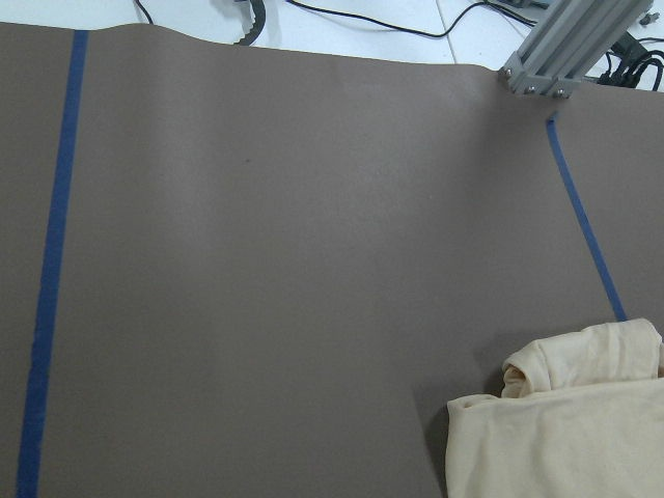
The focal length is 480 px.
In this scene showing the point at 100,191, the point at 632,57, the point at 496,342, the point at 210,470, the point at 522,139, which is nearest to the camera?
the point at 210,470

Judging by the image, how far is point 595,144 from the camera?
450 millimetres

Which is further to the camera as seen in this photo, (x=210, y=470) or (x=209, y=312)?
(x=209, y=312)

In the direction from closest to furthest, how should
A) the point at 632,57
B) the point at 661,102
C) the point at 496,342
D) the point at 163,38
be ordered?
1. the point at 496,342
2. the point at 163,38
3. the point at 661,102
4. the point at 632,57

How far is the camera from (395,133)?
396 millimetres

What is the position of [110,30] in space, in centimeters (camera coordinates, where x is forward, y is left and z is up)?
(36.9, 17.0, 17.0)

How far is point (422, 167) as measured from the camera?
386 millimetres

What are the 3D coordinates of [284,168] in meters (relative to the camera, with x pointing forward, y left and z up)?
(0.354, 0.035, 0.061)

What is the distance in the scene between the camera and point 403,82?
42.3cm

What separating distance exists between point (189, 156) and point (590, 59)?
1.157 feet

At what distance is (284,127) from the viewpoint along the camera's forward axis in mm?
370

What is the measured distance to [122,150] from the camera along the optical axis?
0.327 metres

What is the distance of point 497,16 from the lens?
0.681m

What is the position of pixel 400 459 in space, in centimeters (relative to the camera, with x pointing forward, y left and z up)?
(28.5, -4.0, -12.2)

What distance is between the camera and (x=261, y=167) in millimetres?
349

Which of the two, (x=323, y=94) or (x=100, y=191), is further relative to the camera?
(x=323, y=94)

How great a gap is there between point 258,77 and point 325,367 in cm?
23.5

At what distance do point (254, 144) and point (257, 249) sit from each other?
8.6 cm

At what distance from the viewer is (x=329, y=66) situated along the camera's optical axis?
410mm

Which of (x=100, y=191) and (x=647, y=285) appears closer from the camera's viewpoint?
(x=100, y=191)

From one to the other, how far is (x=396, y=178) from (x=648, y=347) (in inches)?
8.67

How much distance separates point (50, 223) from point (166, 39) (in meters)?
0.177

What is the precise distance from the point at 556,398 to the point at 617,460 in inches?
2.44
